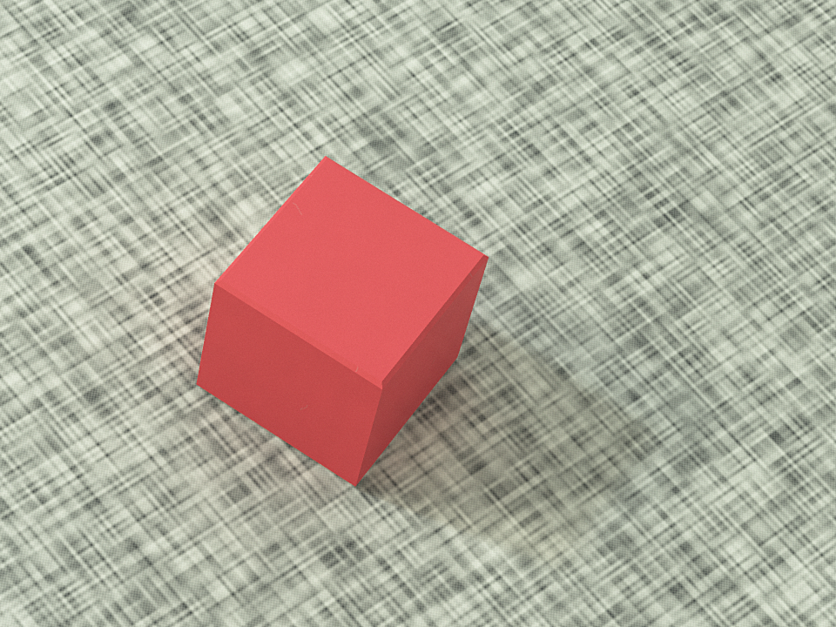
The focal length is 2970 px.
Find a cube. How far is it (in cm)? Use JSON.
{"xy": [339, 320], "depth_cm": 85.4}
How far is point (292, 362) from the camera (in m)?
0.863
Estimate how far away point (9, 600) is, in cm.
85.4
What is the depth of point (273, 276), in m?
0.859
